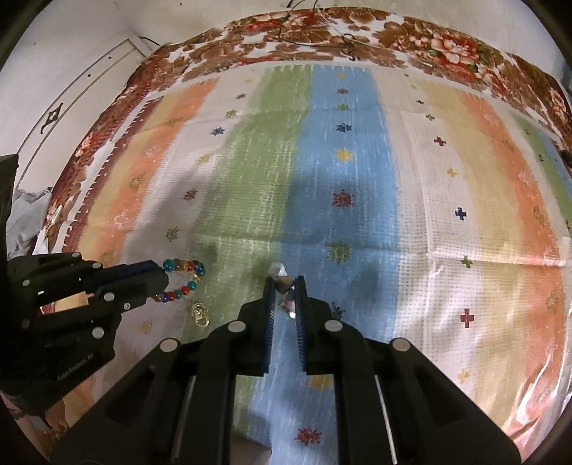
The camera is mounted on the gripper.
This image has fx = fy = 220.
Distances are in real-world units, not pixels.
Pixel (149,237) and pixel (103,218) are 15 centimeters apart.
The estimated depth of pixel (210,89) from the camera is 39 centimeters.
The estimated distance from pixel (191,325) to pixel (210,89) is 46 centimeters.
The 3D distance between pixel (204,253) and pixel (319,138) comes to 20 centimeters.
The distance from the camera to pixel (149,237) exceeds that to pixel (191,325) by 5 centimeters.
